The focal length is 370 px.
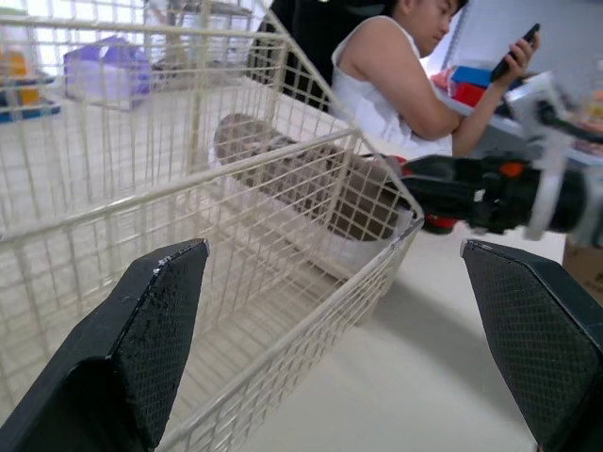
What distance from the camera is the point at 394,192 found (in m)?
0.256

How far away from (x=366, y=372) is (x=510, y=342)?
0.683 feet

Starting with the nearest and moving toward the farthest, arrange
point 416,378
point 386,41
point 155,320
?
point 155,320 → point 416,378 → point 386,41

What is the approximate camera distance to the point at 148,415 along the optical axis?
6.6 centimetres

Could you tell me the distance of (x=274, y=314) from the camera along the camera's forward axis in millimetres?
292

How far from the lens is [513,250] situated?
0.278 ft

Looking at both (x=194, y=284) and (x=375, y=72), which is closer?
(x=194, y=284)

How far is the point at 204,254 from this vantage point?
9.6 cm

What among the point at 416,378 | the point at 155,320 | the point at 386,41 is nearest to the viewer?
the point at 155,320

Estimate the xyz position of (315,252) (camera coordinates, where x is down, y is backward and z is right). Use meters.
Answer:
(0.027, -0.330, 0.011)

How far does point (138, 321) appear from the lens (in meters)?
0.062

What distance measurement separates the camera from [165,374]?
0.072 m

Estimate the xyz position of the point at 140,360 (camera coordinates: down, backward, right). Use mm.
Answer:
(24, -63, -28)

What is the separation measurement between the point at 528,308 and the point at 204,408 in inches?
3.76

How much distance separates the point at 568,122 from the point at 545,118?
0.015 m

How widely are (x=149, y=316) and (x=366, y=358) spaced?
0.244 metres

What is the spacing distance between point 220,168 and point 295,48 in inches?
5.69

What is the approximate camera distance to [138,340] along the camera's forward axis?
0.062 metres

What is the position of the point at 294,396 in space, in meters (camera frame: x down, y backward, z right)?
(0.114, -0.240, -0.005)

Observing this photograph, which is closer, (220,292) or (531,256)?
(531,256)

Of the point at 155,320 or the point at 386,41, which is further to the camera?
the point at 386,41

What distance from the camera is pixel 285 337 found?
14.4cm

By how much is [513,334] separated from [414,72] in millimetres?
980
